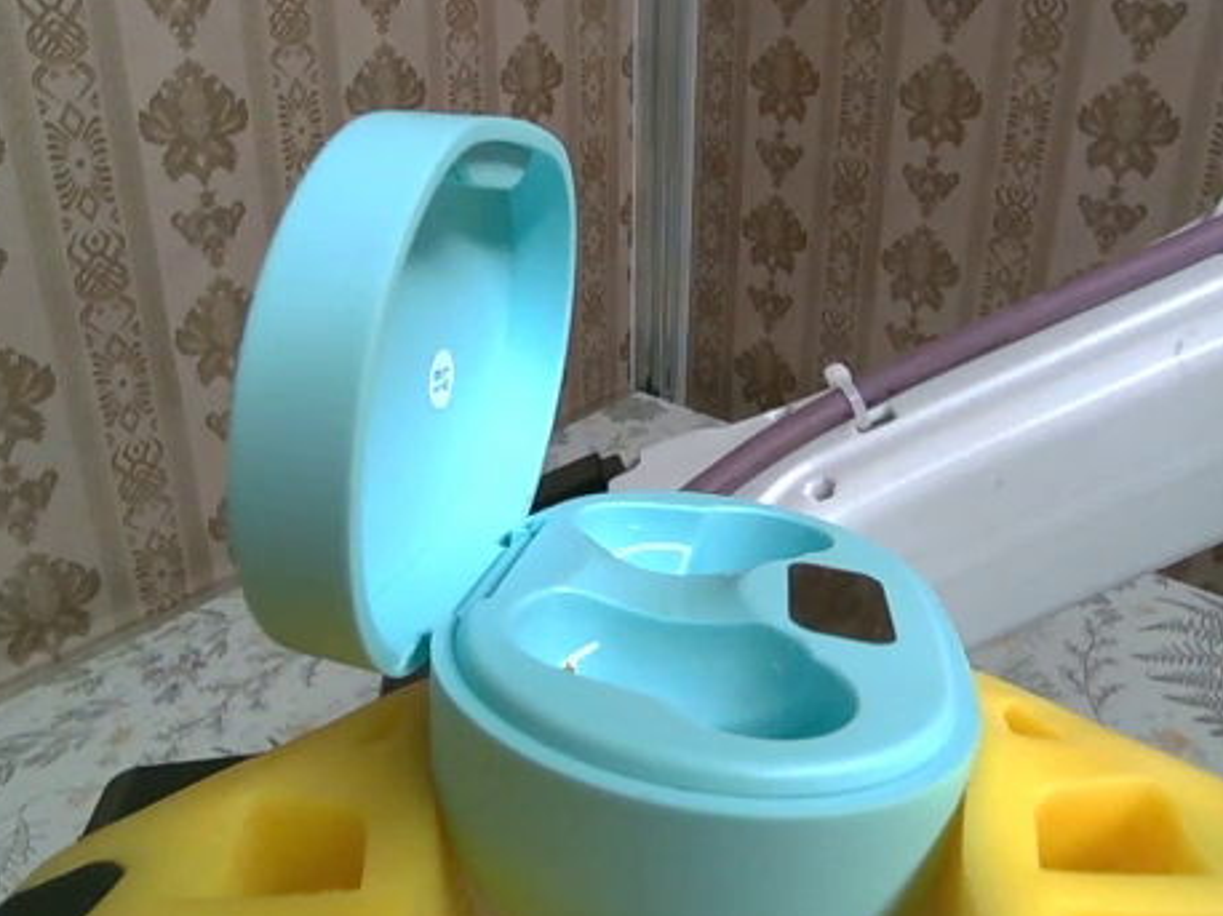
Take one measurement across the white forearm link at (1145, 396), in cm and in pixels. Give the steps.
True size ≈ 5.4 cm
Opposite edges: (1102, 304), (1215, 544)
Size in the image = √((1215 − 1102)² + (544 − 304)²) = 265 px
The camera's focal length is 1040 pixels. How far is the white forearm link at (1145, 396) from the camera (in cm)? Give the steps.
Distance = focal length × true size ÷ size in the image = 1040 × 5.4 ÷ 265 = 21.2 cm
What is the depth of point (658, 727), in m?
0.061
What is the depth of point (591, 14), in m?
0.866
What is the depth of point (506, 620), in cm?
7.5
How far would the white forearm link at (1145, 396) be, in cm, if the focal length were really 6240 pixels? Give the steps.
Distance = focal length × true size ÷ size in the image = 6240 × 5.4 ÷ 265 = 127.2 cm
